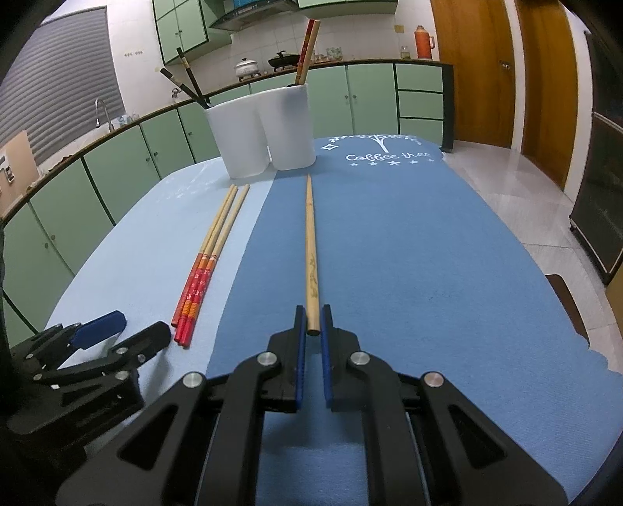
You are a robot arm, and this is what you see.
what depth is the point at (347, 321) at
Report lengths in cm. Format: JSON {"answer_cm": 13.7}
what depth is the point at (236, 167) at
Report lengths in cm. Format: JSON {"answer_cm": 33.5}
what depth is the point at (186, 214) at
Report lengths in cm. Format: JSON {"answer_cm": 28.8}
